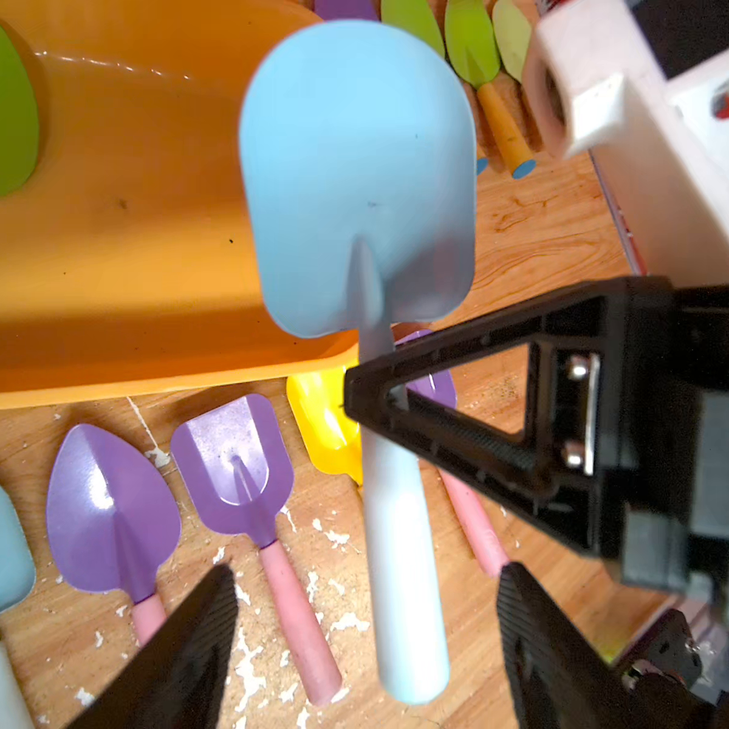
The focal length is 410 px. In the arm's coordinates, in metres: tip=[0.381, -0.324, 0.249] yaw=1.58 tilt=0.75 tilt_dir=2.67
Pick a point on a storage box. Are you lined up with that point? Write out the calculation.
Storage box: at (88, 251)
Where the gripper would land, going straight down: (245, 482)
Error right in the picture ≈ -0.111 m
Error up in the picture ≈ 0.149 m
Picture right, in the arm's axes = (cos(yaw), sin(yaw)) = (cos(1.58), sin(1.58)) = (-0.009, 1.000)
Picture up, in the arm's axes = (-sin(yaw), cos(yaw)) = (-1.000, -0.009)
Move = error right × picture right + error up × picture up = -0.111 × (-0.009, 1.000) + 0.149 × (-1.000, -0.009) = (-0.148, -0.112) m
New position = tip + move = (0.381, -0.324) + (-0.148, -0.112) = (0.233, -0.436) m
Length of the move = √((-0.148)² + (-0.112)²) = 0.186 m
Lined up (within 0.02 m)? 0.186 ≥ 0.02, so no
